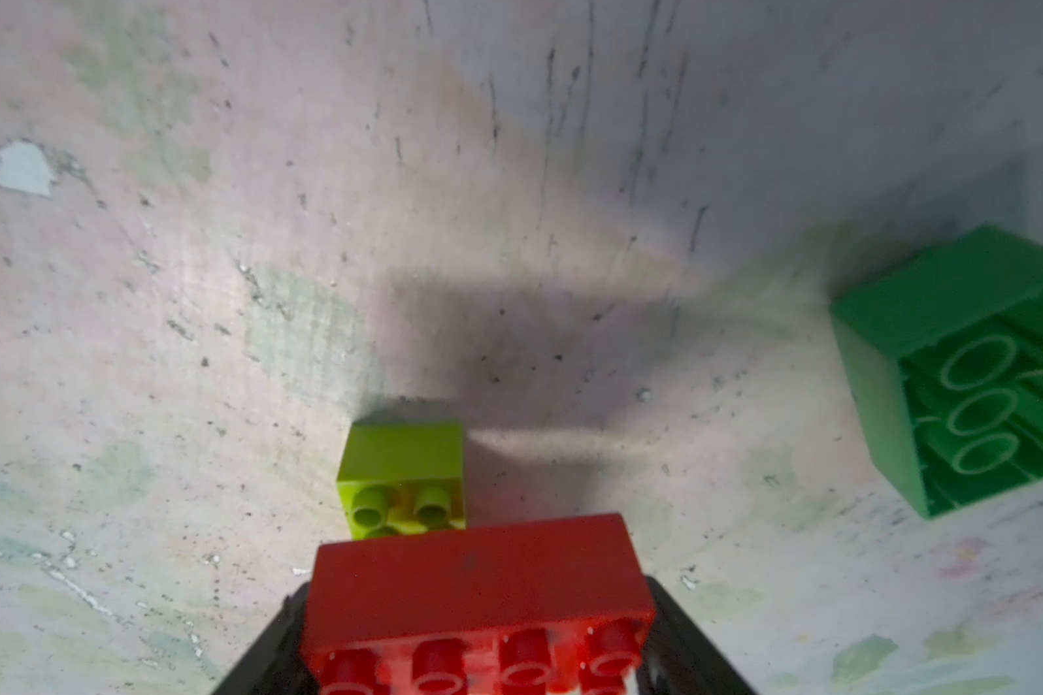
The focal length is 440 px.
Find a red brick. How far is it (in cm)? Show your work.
Position in the image: (478, 591)
Edges: (305, 618), (653, 618)
Size in pixels = 653 - 305 = 348 px
Physical size ≈ 6.2 cm
Depth = focal length · physical size / size in pixels = 440 · 6.2 / 348 = 7.8 cm
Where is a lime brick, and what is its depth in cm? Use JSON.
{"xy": [400, 464], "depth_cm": 11.4}
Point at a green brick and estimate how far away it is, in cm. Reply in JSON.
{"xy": [952, 359], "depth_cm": 9.0}
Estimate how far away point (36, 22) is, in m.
0.076
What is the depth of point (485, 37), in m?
0.078
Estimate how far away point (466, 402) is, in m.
0.122
